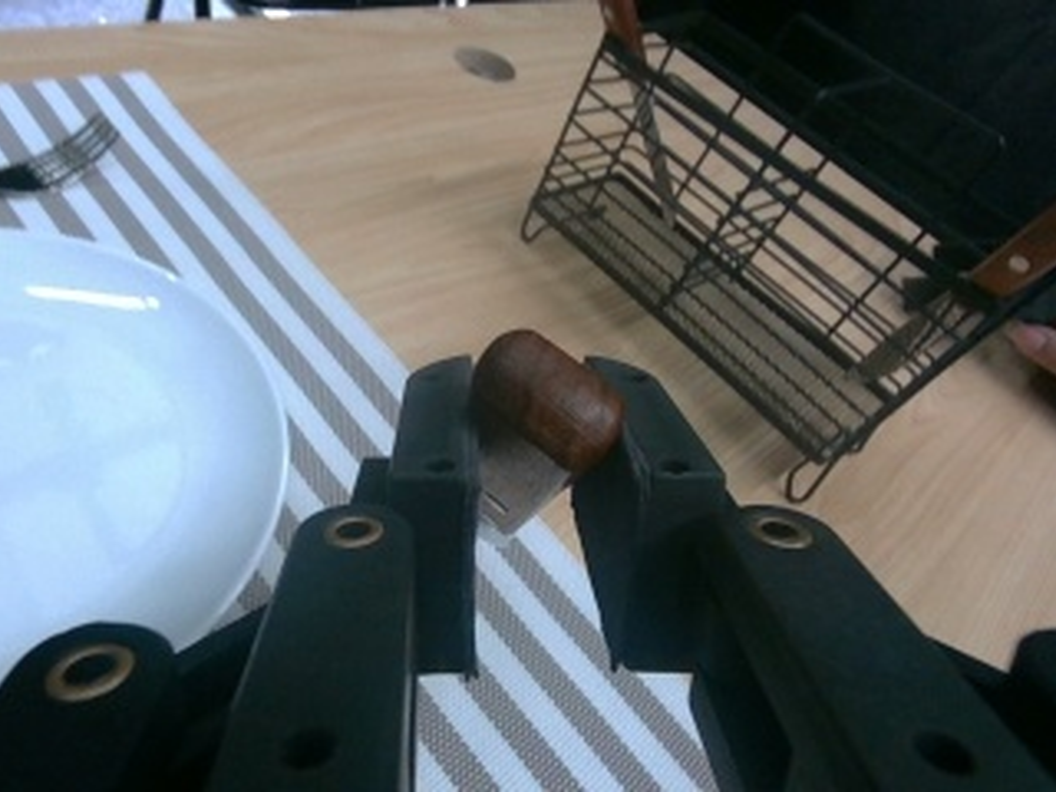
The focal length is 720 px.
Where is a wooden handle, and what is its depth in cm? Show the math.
Pixel: (562, 407)
Edge pixels: (489, 350), (612, 445)
Size in pixels = √((612 - 489)² + (445 - 350)²) = 155 px
Real size ≈ 1.9 cm
Distance from the camera = focal length · real size / size in pixels = 720 · 1.9 / 155 = 8.8 cm
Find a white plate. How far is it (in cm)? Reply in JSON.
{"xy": [24, 440], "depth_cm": 24.8}
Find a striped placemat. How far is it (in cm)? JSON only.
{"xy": [552, 724], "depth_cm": 24.1}
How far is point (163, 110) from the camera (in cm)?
39.1
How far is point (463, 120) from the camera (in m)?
0.48
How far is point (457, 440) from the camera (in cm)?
8.5
